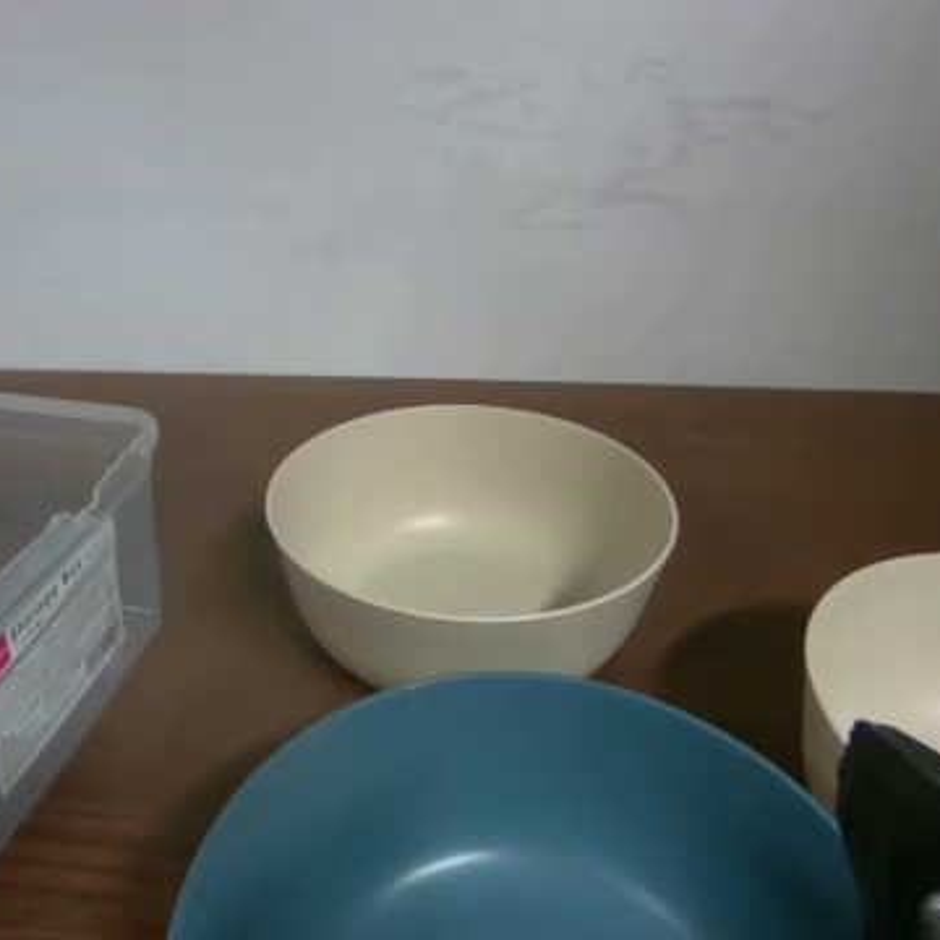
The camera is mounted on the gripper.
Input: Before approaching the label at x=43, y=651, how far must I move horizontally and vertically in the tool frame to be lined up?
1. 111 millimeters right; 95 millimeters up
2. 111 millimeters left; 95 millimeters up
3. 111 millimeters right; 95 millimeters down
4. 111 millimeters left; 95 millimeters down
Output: 4
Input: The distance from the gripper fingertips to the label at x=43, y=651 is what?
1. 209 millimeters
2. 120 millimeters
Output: 1
